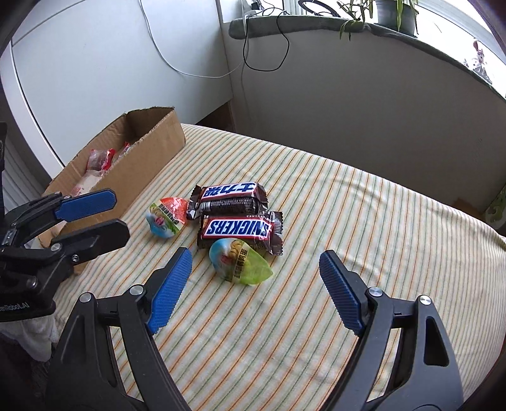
Which half of the frame is the better place to drop a tool that must not touch the part of the cardboard box near x=153, y=131, left or right? Return JSON. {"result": "right"}
In a coordinate system for this image where y increases upward, would the green-wrapped cup snack near x=236, y=261 get a higher y value than the striped bedcover near x=273, y=346? Return JSON. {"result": "yes"}
Which side edge, left or right, would the cardboard box near x=153, y=131 leave the frame through if it took the longest horizontal path out? Return JSON. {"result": "right"}
